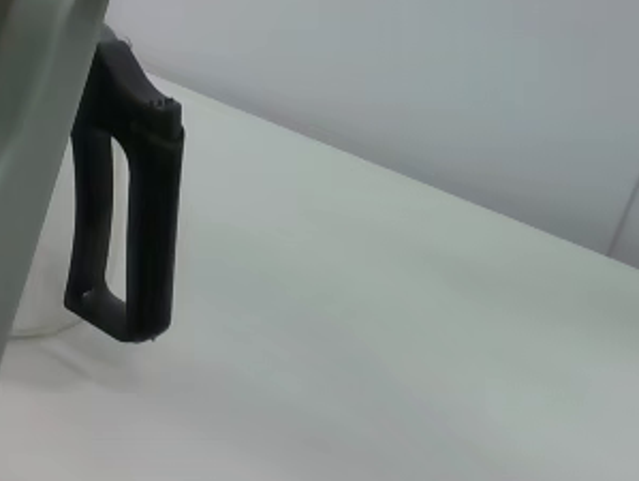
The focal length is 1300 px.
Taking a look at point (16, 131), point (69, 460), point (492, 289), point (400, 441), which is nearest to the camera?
point (16, 131)

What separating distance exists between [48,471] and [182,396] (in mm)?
83

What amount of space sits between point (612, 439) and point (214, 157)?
12.15 inches

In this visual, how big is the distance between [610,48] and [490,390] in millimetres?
326

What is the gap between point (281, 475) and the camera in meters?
0.48

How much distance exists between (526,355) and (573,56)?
0.27m

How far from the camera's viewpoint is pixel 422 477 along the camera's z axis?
0.51 metres

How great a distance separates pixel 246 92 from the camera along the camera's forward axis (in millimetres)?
909

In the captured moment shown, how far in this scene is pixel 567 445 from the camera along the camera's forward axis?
1.884 ft

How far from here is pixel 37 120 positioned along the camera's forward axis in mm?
225

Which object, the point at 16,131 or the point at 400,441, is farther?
the point at 400,441

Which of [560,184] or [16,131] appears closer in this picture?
[16,131]

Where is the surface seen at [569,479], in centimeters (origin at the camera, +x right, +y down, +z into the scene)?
(10.5, 10.0, 54.5)

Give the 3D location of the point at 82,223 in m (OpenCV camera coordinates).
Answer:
(-0.090, -0.006, 0.495)

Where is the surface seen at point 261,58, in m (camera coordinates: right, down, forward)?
(-0.040, -0.126, 0.898)

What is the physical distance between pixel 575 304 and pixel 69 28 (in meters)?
0.56

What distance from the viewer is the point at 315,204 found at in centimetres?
76.4

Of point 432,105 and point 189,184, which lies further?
point 432,105

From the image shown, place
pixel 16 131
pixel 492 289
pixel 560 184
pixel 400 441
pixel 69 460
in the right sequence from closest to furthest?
pixel 16 131, pixel 69 460, pixel 400 441, pixel 492 289, pixel 560 184

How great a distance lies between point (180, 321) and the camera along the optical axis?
568 mm

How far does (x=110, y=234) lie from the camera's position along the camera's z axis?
0.50 metres

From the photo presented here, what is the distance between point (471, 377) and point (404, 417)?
0.07m

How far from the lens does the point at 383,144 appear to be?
0.90 metres
